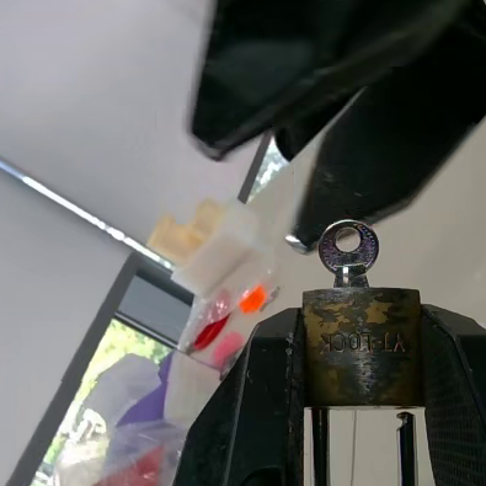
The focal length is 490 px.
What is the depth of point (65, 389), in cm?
69.8
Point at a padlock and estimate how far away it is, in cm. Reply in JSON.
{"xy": [361, 326], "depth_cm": 9.2}
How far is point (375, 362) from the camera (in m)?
0.090
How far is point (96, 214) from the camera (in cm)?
89.1
